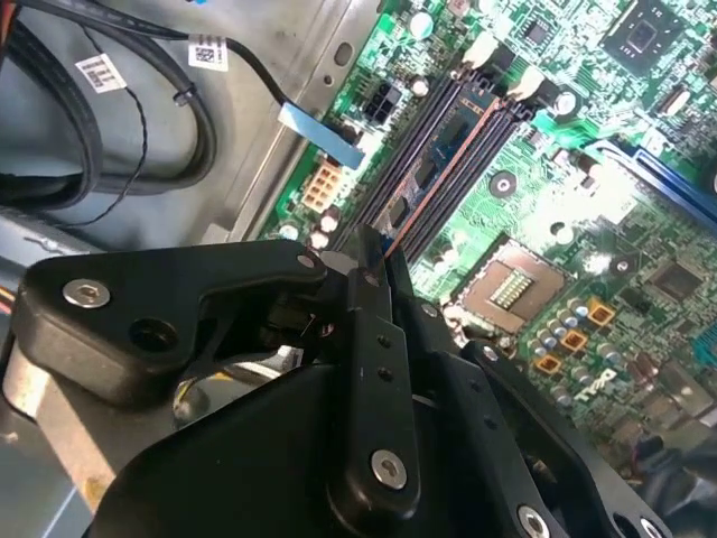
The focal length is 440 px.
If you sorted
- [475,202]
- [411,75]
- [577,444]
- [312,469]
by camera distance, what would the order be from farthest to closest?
[475,202] > [411,75] > [577,444] > [312,469]

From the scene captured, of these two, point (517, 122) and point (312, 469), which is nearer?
point (312, 469)

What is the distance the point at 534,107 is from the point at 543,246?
7.0 centimetres

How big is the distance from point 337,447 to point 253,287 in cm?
4.1

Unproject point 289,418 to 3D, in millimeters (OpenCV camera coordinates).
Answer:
(-11, 25, 73)

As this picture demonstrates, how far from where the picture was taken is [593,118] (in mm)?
180

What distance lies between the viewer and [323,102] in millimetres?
186

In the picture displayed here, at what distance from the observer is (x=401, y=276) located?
138mm

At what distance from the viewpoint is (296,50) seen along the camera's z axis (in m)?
0.181

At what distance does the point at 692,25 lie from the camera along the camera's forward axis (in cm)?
16.4

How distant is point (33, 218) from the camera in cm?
15.8

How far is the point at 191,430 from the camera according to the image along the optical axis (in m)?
0.064

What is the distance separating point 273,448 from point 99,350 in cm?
2.9

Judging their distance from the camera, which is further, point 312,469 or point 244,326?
point 244,326

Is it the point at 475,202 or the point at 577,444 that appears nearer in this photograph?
the point at 577,444

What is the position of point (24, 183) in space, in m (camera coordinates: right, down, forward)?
(-0.137, -0.035, 0.180)

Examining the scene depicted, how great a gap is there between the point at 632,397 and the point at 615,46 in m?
0.190

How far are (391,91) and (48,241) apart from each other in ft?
0.447

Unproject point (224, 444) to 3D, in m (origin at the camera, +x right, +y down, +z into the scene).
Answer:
(-0.019, 0.025, 0.063)

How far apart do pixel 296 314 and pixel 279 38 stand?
0.128m

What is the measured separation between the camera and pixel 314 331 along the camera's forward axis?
112mm

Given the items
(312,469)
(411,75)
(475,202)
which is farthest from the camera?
(475,202)

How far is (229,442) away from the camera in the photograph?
0.064m
